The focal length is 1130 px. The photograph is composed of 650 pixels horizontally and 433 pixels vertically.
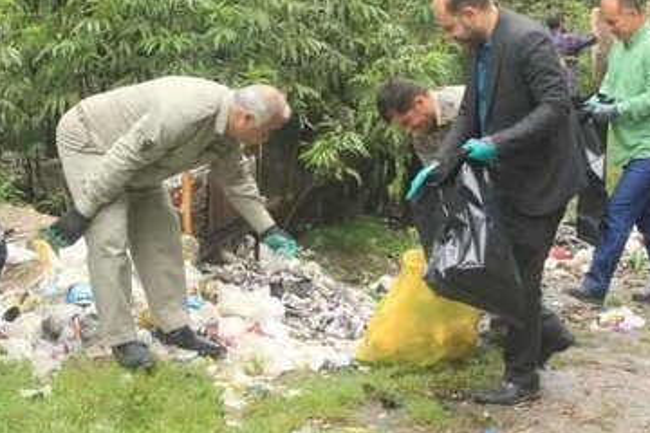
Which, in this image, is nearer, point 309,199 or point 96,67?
point 96,67

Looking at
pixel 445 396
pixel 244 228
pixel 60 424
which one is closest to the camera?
pixel 60 424

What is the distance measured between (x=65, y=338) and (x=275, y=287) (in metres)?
1.55

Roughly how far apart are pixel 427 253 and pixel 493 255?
416 mm

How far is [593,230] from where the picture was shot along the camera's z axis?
253 inches

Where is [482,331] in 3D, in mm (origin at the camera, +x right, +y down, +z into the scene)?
(838, 607, 6055)

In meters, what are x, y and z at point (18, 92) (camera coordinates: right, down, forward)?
(-1.93, -0.78, 7.11)

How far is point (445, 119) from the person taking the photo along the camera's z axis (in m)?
5.80

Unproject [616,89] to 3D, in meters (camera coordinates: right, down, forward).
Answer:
(1.68, -0.73, 6.54)

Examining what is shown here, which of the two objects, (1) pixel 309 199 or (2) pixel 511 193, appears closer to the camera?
(2) pixel 511 193

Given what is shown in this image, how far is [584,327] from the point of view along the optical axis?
21.0 ft

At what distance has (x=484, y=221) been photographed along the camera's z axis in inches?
181

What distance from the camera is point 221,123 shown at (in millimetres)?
4955

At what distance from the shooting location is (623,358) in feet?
19.1

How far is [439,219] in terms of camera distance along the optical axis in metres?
4.75

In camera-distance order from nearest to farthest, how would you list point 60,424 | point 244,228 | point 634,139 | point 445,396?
1. point 60,424
2. point 445,396
3. point 634,139
4. point 244,228

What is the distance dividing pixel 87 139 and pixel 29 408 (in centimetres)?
133

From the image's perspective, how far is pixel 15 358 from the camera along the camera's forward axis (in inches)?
207

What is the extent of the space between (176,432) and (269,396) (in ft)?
2.27

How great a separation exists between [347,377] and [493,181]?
1.25m

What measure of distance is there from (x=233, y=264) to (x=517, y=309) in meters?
2.85

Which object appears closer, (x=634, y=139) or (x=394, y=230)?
(x=634, y=139)

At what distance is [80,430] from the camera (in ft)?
14.1
